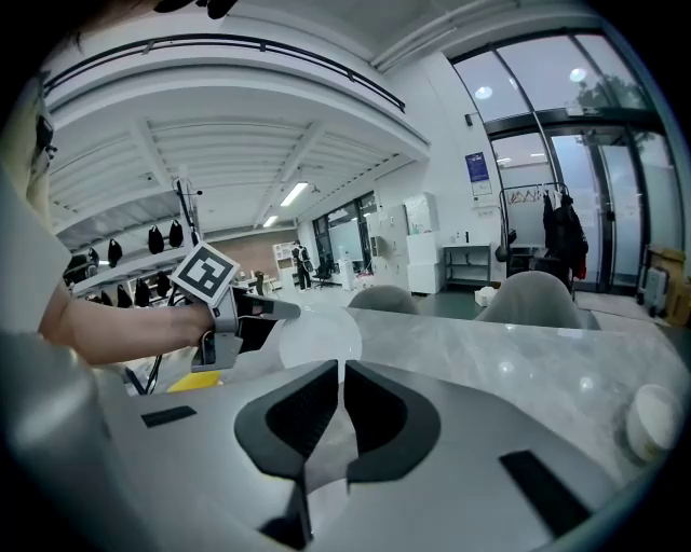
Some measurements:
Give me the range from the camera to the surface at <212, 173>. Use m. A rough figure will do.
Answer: Estimated at 1.86 metres.
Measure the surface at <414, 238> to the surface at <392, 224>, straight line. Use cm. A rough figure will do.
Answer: Just about 52 centimetres.
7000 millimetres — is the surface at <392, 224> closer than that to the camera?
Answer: yes
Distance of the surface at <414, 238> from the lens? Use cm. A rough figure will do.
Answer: Somewhere near 248 centimetres.
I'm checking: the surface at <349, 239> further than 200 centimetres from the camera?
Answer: yes
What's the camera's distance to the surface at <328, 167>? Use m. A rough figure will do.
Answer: The surface at <328, 167> sits about 2.80 metres away.
